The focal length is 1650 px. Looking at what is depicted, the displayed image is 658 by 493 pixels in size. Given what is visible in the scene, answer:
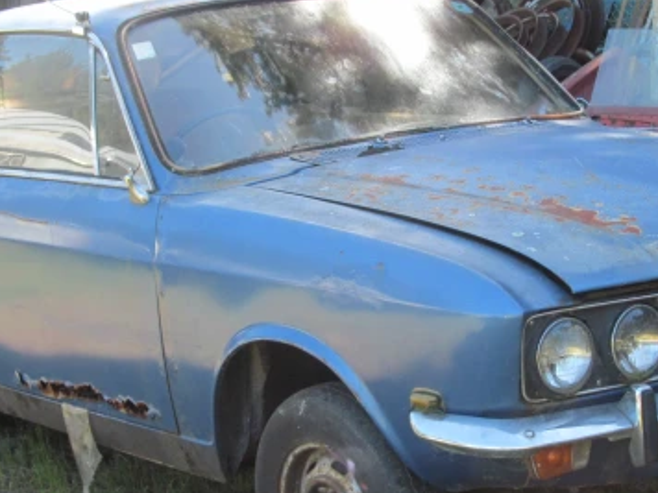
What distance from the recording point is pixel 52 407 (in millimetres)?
5158

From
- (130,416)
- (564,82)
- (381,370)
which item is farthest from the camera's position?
(564,82)

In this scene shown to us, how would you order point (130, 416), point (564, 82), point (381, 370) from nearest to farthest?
point (381, 370) < point (130, 416) < point (564, 82)

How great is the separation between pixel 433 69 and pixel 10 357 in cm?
164

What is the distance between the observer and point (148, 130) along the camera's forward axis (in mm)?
4772

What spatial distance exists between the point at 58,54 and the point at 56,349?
95 cm

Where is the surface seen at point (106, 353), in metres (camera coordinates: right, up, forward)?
(-0.65, -0.31, 4.85)

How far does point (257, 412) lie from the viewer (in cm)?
454

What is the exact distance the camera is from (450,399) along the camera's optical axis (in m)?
3.78

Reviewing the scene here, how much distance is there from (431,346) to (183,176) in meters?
1.18

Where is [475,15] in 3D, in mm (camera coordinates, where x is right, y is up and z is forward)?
(506, 795, 5651)

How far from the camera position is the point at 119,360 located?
480 cm

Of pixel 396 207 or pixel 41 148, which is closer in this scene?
pixel 396 207

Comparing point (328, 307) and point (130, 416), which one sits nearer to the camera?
point (328, 307)

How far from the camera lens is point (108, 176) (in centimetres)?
490

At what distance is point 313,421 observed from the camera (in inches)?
165

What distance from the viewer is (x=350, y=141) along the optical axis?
15.9 ft

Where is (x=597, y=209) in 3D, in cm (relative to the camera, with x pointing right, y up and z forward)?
(67, 9, 408)

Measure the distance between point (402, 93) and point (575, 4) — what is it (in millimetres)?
7367

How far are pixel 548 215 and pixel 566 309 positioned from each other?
15.5 inches

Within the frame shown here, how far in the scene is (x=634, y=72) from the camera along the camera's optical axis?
7.93 meters

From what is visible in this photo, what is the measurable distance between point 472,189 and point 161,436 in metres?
1.18

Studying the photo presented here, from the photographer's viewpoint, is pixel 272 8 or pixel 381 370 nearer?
pixel 381 370
